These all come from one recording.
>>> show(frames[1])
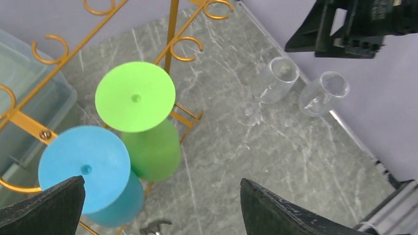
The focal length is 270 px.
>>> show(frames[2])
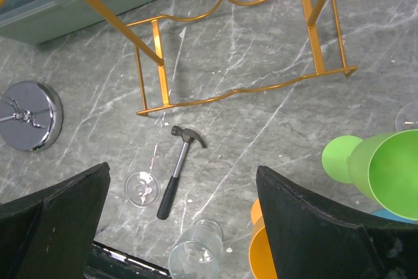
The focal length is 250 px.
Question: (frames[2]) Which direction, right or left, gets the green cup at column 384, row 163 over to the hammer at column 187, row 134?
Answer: Left

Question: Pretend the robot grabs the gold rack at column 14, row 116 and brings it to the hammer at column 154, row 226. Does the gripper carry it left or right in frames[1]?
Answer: Right

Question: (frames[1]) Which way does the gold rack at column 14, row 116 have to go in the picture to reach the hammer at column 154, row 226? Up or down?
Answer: Down

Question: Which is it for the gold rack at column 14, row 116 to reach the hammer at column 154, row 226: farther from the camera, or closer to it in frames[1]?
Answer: Farther

